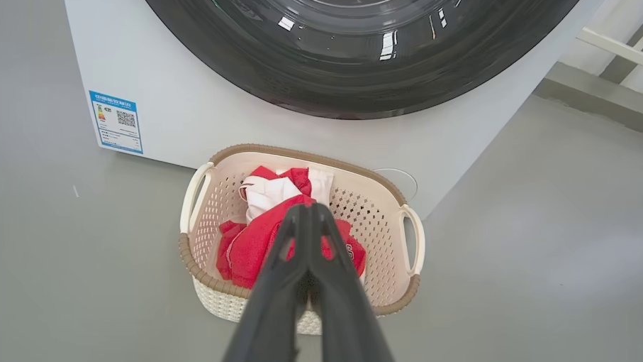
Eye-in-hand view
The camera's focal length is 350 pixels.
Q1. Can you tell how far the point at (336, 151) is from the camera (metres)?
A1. about 0.546 meters

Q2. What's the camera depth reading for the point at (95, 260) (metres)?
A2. about 0.459 meters

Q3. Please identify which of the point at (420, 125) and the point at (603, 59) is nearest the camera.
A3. the point at (420, 125)

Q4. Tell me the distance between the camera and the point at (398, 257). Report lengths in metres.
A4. about 0.521 meters

